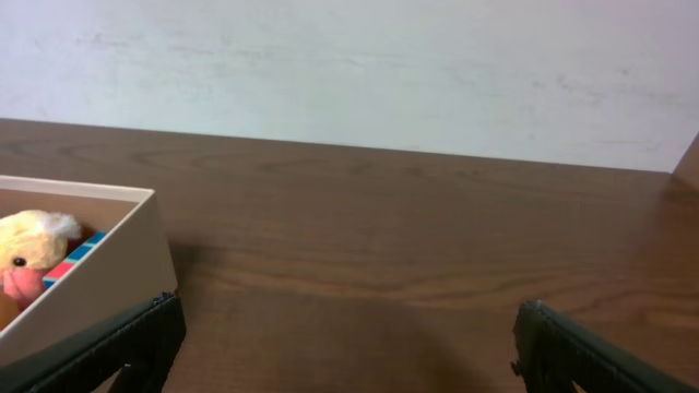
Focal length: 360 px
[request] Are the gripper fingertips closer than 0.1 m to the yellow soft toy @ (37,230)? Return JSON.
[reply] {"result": false}
